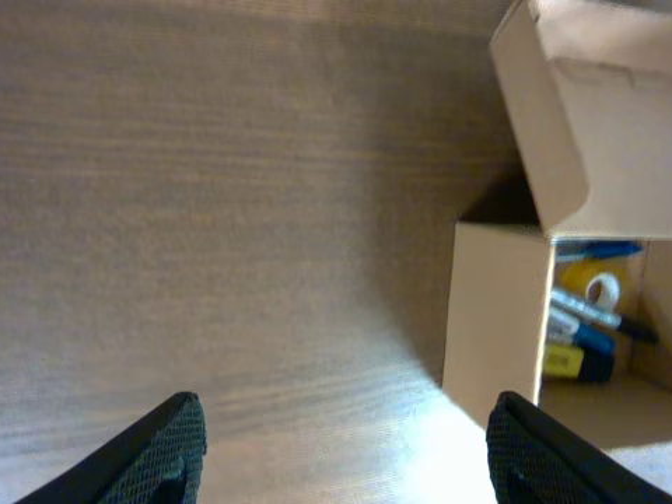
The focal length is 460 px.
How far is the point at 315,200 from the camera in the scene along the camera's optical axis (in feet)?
1.006

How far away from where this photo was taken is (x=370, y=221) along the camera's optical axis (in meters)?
0.318

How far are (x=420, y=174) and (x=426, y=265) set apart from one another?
6.7 centimetres

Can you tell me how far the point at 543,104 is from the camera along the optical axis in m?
0.245

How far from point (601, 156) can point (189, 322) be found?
0.281 meters

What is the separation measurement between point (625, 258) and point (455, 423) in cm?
20.3

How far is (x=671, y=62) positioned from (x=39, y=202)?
422 mm

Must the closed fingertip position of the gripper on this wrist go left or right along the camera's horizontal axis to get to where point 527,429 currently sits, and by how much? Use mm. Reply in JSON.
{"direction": "right", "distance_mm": 29}

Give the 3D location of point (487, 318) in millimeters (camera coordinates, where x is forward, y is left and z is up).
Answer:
(290, -99, -43)

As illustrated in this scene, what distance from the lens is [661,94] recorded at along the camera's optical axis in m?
0.311

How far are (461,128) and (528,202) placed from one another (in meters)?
0.082

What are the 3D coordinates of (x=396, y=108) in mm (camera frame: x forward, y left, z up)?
(311, -42, 99)

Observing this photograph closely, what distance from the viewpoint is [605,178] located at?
267 millimetres

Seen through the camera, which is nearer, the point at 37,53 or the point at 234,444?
the point at 37,53

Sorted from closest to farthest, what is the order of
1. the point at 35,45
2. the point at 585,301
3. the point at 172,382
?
the point at 35,45, the point at 172,382, the point at 585,301

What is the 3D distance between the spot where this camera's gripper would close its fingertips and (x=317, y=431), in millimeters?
258

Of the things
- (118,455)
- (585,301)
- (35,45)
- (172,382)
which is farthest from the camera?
(585,301)

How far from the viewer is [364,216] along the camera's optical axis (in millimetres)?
317

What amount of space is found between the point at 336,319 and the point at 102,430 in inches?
6.55

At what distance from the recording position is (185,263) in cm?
29.2

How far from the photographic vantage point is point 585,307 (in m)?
0.353

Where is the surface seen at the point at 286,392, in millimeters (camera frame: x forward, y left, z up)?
(322, 35, -99)

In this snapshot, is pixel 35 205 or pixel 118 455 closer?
pixel 118 455

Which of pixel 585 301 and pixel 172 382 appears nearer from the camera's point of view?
pixel 172 382

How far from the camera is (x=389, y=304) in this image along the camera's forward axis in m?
0.332

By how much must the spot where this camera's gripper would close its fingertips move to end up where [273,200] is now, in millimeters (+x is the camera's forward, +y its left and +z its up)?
(205, 43, 67)

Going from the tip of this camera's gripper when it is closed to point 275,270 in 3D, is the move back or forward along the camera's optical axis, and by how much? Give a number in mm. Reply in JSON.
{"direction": "forward", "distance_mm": 212}
